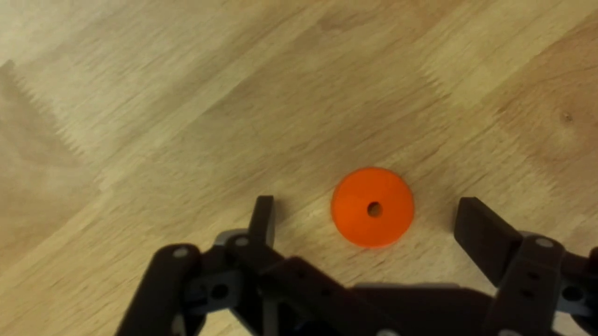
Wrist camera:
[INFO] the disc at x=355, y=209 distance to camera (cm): 15.4
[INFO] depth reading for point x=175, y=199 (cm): 16.5
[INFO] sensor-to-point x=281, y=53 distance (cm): 16.2
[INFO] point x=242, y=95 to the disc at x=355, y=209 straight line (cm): 7.5
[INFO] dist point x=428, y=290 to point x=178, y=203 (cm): 11.9
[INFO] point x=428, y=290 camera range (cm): 9.5
